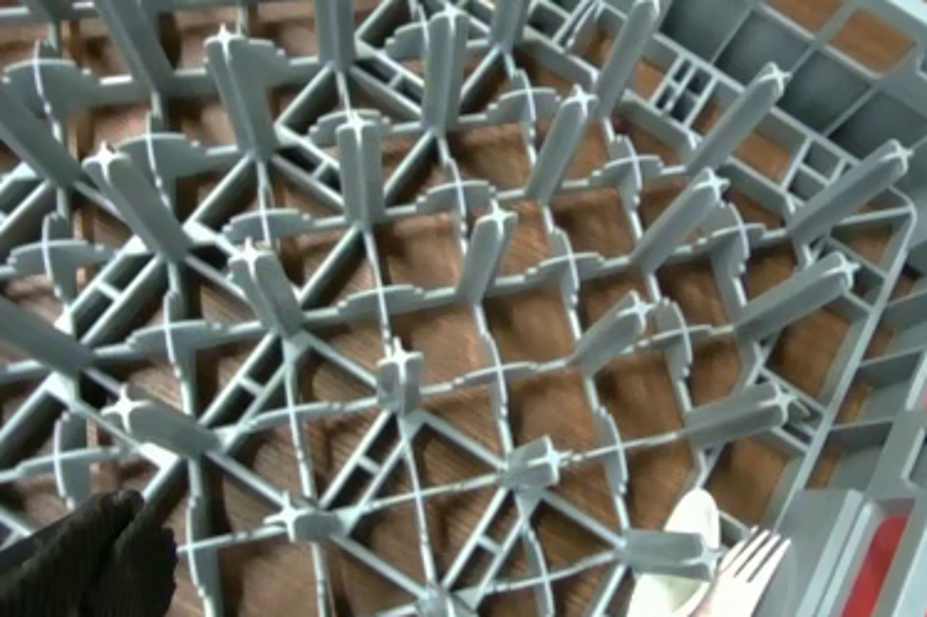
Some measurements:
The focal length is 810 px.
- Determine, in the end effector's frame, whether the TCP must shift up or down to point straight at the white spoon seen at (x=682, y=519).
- Down.
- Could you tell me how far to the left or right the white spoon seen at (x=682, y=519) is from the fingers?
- Right by 5.0 centimetres.
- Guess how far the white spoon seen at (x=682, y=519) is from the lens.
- 30.2 centimetres.
